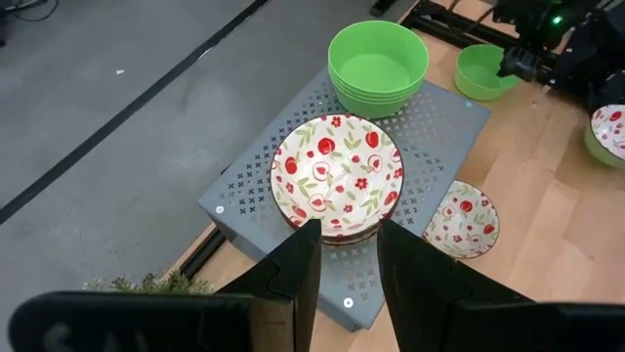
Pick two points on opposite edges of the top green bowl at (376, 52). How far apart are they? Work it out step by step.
Real size ≈ 12.2 cm
Opposite edges: (330, 48), (427, 67)
Apparent size = √((427 − 330)² + (67 − 48)²) = 99 px
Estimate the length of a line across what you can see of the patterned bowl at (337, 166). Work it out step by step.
Real size ≈ 12.1 cm
Opposite edges: (278, 150), (396, 202)
Apparent size = √((396 − 278)² + (202 − 150)²) = 129 px
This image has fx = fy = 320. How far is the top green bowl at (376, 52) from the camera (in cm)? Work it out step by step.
Depth = focal length × real size / apparent size = 320 × 12.2 / 99 = 39.4 cm
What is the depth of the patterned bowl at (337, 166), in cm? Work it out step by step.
Depth = focal length × real size / apparent size = 320 × 12.1 / 129 = 30.0 cm
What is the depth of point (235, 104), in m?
1.696
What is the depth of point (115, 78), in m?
1.777
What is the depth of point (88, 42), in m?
1.915
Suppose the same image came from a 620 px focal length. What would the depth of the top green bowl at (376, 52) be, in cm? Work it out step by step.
Depth = focal length × real size / apparent size = 620 × 12.2 / 99 = 76.4 cm
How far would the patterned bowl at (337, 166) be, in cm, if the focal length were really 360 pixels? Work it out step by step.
Depth = focal length × real size / apparent size = 360 × 12.1 / 129 = 33.8 cm
